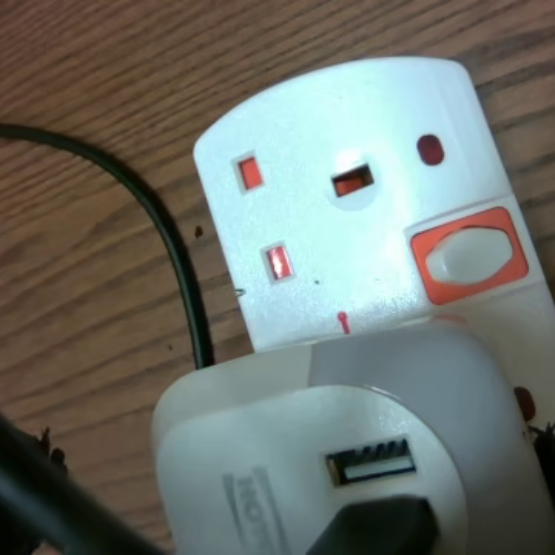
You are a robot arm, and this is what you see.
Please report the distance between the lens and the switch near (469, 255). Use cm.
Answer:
Roughly 10.2 centimetres from the viewpoint.
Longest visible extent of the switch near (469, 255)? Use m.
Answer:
Somewhere around 0.017 metres.
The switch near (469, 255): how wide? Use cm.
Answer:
My estimate is 1.1 centimetres.
